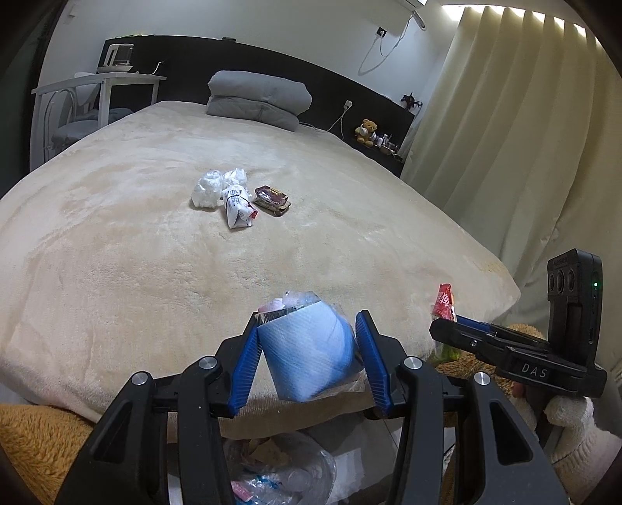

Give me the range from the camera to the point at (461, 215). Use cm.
approx. 143.5 centimetres
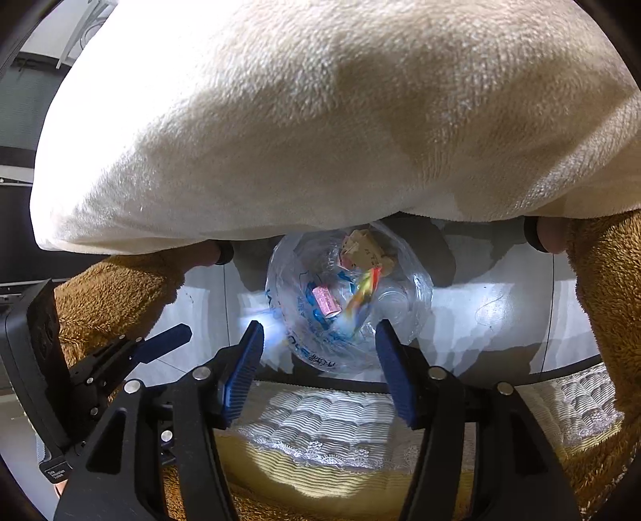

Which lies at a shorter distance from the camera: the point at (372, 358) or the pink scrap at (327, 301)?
the point at (372, 358)
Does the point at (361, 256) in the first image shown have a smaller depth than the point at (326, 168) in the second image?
no
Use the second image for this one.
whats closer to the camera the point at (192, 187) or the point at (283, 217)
the point at (192, 187)
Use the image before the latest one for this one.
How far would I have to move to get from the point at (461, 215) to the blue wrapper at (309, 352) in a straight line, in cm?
approx. 173.6 centimetres
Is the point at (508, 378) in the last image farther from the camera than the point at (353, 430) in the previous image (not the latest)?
no
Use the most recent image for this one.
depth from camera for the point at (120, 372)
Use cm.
approx. 13.1 centimetres
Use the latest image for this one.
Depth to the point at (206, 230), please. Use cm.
approx. 17.2 centimetres
